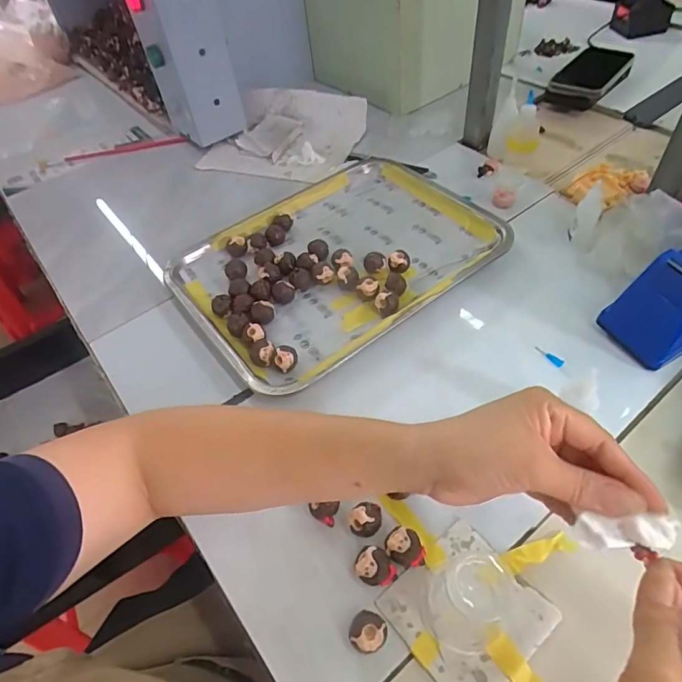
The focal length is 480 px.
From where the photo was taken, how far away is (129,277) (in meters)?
0.619

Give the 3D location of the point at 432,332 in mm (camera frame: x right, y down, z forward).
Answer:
(92, -8, 478)

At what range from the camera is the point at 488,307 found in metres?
0.496

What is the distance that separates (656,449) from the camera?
1.302 ft

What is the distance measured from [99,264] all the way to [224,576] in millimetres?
468

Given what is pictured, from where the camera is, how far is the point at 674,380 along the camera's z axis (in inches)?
17.28

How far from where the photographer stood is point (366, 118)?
0.773 meters

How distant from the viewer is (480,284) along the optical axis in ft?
1.685

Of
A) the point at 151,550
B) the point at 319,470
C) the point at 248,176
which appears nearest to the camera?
the point at 319,470

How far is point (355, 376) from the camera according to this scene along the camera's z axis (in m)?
0.451

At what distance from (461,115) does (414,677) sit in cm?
75.1

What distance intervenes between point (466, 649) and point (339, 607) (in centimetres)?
8.9

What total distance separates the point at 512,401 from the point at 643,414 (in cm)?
21.8

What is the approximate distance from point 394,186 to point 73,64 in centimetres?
90.5

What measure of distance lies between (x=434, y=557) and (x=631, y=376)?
25.6 centimetres

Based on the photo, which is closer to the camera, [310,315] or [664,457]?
[664,457]

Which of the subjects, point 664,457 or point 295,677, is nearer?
point 295,677

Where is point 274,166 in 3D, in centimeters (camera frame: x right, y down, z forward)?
(-10.2, -26.9, 73.5)

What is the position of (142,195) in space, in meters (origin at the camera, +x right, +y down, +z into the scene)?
(-0.320, -0.235, 0.768)

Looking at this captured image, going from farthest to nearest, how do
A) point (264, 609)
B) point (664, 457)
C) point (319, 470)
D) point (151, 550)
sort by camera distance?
point (151, 550), point (664, 457), point (264, 609), point (319, 470)

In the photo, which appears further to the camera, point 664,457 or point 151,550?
point 151,550

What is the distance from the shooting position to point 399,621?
1.079 ft

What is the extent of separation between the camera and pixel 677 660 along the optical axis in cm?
21.7
